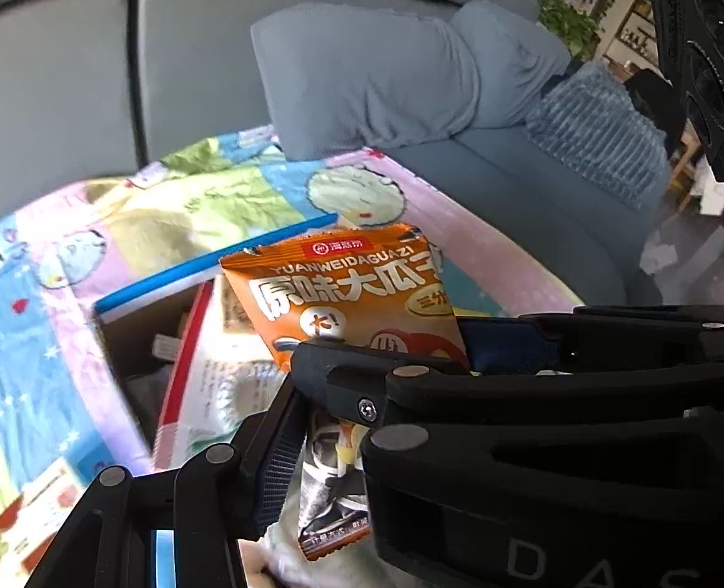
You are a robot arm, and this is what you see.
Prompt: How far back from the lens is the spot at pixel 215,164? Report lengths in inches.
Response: Around 22.7 in.

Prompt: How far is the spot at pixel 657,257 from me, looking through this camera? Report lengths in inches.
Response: I'd say 91.8 in.

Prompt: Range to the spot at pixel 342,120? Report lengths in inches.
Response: Estimated at 25.3 in.

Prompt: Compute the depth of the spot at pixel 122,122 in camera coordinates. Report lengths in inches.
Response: About 17.8 in from the camera.

